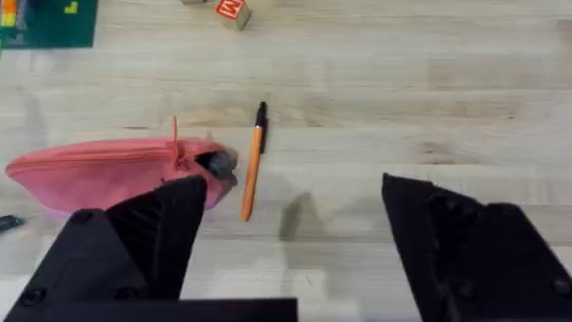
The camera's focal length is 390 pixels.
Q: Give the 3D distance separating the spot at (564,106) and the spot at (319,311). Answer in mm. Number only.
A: 373
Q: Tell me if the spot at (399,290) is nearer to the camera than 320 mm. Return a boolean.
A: false
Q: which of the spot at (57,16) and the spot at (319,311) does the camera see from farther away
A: spot at (57,16)
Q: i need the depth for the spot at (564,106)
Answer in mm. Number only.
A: 451
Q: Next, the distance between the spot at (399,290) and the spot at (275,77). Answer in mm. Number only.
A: 292
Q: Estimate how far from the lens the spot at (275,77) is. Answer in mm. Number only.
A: 490
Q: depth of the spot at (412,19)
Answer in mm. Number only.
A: 488
